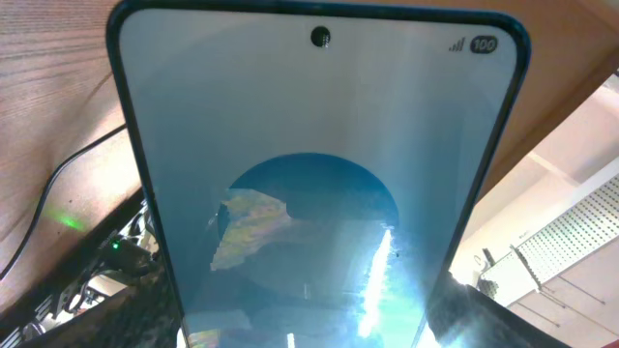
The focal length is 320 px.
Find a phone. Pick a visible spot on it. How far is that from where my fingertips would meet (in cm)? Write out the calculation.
Where the fingertips would meet: pixel (307, 285), depth ~ 9.5 cm
Phone: pixel (316, 111), depth ~ 6.8 cm
Ahead = object depth - fingertip depth = 6.8 - 9.5 = -2.7 cm
Right of the fingertips ~ 0.2 cm
Down from the fingertips ~ -4.7 cm
Distance = sqrt(ahead**2 + right**2 + down**2) = sqrt((-2.7)**2 + 0.2**2 + (-4.7)**2) = 5.4 cm
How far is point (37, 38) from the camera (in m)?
0.204
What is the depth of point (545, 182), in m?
2.621
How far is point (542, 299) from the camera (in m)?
2.709
